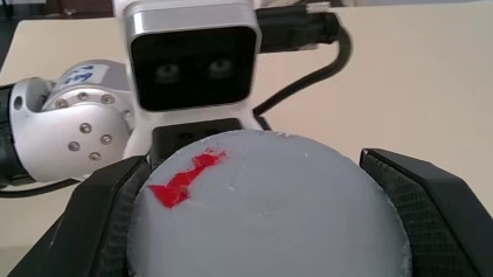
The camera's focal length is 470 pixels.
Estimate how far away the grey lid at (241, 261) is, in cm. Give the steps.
Physical size ≈ 4.6 cm
Opposite edges: (129, 261), (409, 261)
Size in the image = 409 - 129 = 280 px
Distance from the camera = focal length · physical size / size in the image = 470 · 4.6 / 280 = 7.7 cm
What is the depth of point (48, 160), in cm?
23.1
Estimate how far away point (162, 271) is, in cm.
7.4
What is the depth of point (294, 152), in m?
0.10
